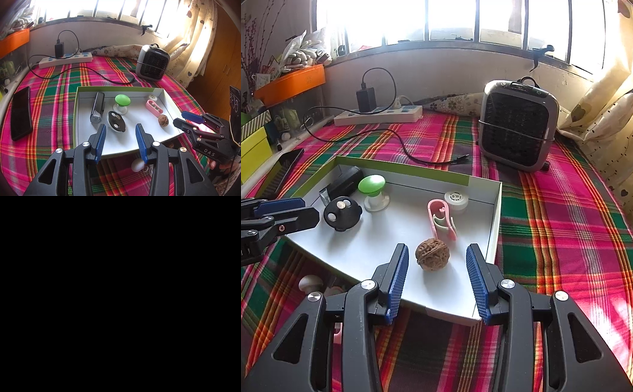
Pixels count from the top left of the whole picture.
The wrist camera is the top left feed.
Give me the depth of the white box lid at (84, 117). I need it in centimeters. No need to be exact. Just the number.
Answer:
18
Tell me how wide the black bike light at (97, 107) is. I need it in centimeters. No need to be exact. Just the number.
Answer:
2
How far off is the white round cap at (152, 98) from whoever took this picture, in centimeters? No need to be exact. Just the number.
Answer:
24
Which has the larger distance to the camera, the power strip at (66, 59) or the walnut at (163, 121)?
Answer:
power strip
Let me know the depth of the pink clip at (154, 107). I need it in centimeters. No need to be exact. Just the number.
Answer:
22
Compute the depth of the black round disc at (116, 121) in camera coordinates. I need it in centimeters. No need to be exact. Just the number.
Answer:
17
